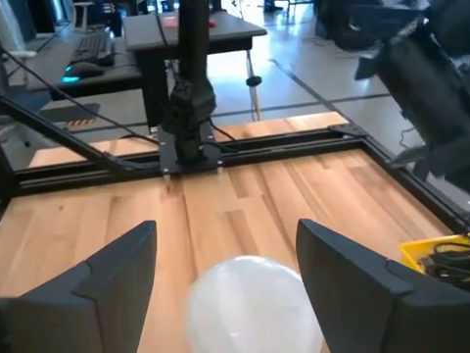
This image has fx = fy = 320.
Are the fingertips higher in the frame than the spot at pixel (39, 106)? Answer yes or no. No.
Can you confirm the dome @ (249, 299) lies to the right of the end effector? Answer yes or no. yes
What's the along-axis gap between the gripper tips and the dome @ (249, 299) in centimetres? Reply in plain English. 7.7 centimetres forward.
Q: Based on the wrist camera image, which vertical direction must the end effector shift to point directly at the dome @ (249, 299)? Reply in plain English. Down from the camera's view.
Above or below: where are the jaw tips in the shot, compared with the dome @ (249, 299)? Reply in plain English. In the shot, the jaw tips are above the dome @ (249, 299).
